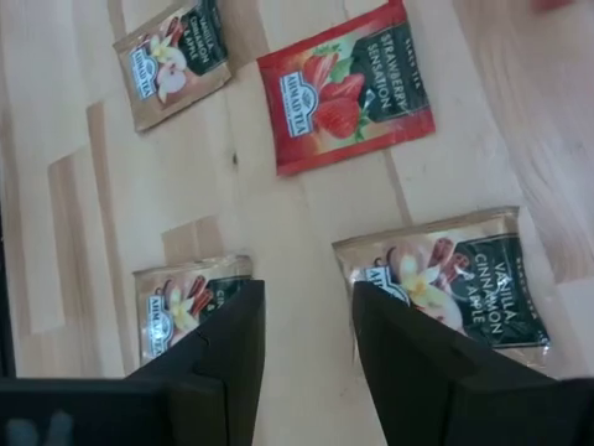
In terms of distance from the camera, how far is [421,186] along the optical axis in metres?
0.180

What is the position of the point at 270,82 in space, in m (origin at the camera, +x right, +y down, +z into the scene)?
(-0.014, -0.072, 0.207)

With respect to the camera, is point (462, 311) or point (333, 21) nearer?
point (462, 311)

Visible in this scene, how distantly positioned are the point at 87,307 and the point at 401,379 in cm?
22.5

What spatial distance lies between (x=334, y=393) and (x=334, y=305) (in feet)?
0.130

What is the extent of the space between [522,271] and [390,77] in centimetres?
10.0

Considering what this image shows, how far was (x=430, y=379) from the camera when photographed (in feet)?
0.216

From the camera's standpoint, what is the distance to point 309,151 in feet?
0.646

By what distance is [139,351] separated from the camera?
22.4cm

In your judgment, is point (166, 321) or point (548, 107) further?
point (166, 321)

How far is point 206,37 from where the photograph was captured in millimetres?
226

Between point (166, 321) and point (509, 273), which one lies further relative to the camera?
point (166, 321)

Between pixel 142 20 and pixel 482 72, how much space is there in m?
0.202

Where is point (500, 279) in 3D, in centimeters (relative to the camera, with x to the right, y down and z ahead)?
(8.0, 2.2, 16.2)

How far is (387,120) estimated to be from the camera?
18.5 cm

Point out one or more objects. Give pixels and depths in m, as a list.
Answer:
- vanilla-cinnamon sachet [449,279]: 0.167 m
- strawberry sachet [344,91]: 0.192 m

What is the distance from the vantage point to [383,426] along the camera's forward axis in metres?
0.087

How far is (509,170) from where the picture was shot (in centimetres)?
16.8
